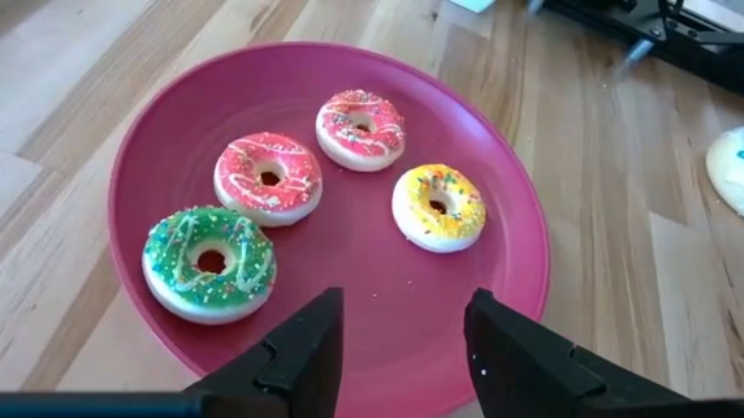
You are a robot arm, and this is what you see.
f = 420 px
Input: If the gripper was sweeping rightward in the camera view to line up with the larger donut located at x=280, y=201 and stopped now, which describes its error, stopped short or overshot?
Output: Overshot.
Input: In which direction, right or left, would the red plate located at x=259, y=90 travel across the frame if it were taken away from the middle?
Output: Left.
